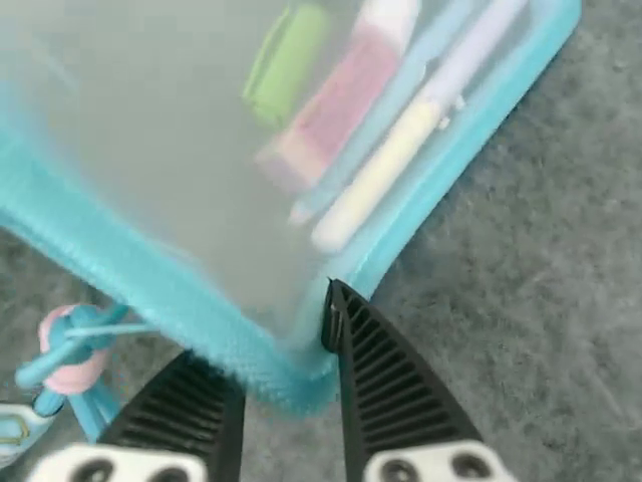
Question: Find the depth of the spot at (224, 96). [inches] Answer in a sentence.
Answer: Its depth is about 6.1in.

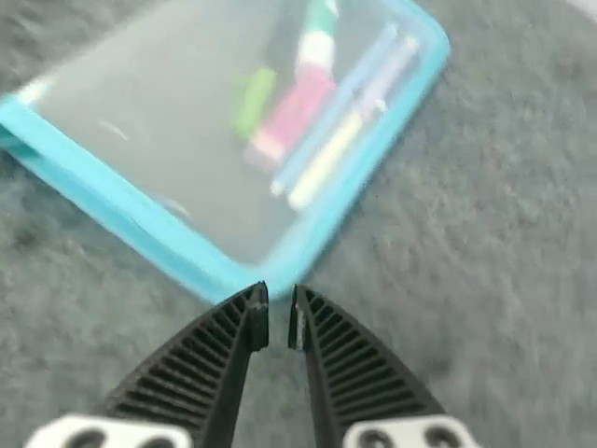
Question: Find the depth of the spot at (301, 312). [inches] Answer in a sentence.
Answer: Its depth is about 4.7in.

